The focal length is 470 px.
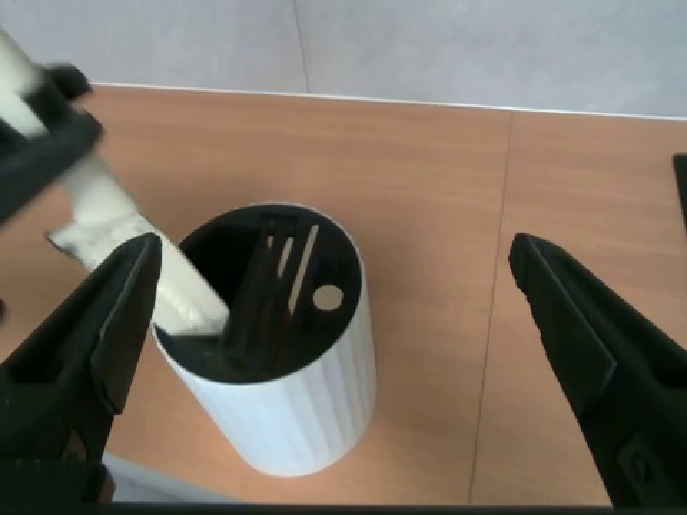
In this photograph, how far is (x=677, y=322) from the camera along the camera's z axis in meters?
0.488

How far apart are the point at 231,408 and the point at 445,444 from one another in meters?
0.219

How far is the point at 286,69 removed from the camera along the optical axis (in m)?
0.717

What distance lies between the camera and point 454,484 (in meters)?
0.408

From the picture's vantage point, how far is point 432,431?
43.7 cm

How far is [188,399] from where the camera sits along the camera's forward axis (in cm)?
47.7

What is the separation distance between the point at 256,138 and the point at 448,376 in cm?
47.2

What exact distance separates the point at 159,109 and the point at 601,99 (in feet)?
2.247

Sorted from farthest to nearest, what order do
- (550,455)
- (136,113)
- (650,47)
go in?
(136,113) → (650,47) → (550,455)

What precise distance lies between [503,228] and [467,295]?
0.112m

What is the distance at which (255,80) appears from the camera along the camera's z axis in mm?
751

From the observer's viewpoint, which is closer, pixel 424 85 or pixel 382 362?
pixel 382 362

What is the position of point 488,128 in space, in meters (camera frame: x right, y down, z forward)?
(0.198, -0.179, 0.664)

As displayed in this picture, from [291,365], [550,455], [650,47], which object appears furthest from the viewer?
[650,47]

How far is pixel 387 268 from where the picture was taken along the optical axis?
0.565 m

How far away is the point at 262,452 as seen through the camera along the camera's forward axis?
0.369 metres

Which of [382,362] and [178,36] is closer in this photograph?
[382,362]

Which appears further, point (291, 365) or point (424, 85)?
point (424, 85)

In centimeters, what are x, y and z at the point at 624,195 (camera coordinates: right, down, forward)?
(33.3, -7.4, 58.6)

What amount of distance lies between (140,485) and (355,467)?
210mm

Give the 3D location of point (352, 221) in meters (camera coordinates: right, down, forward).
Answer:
(0.010, -0.047, 0.614)

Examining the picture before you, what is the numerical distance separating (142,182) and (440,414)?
560 millimetres

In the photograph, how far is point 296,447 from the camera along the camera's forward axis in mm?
360
